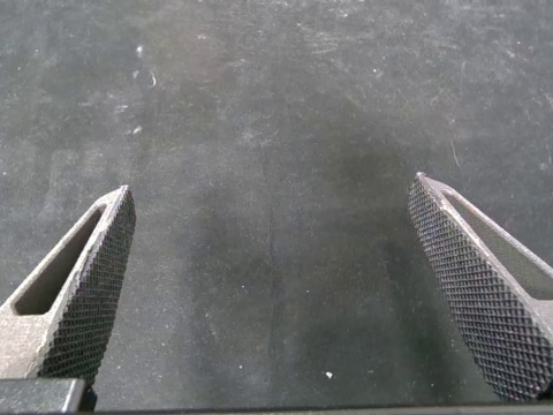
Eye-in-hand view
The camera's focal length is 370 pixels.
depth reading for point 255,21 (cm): 25.8
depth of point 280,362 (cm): 17.9
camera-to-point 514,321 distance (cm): 8.0
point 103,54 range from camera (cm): 24.2
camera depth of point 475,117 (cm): 23.6
